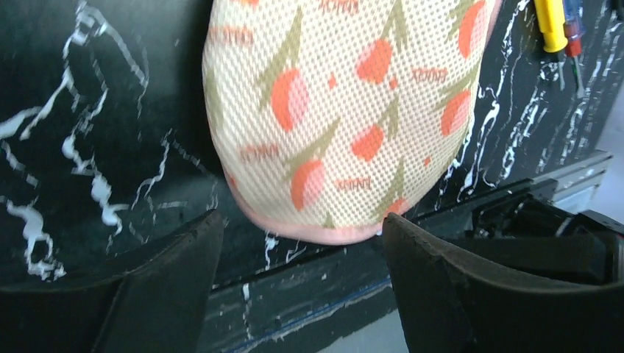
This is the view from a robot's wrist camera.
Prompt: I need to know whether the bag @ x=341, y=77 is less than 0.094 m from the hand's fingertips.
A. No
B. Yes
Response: B

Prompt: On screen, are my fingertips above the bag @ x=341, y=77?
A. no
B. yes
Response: A

